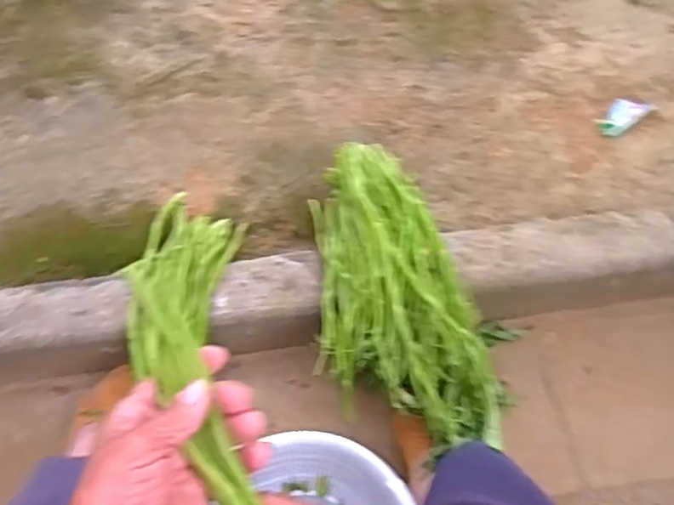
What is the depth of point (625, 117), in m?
1.080
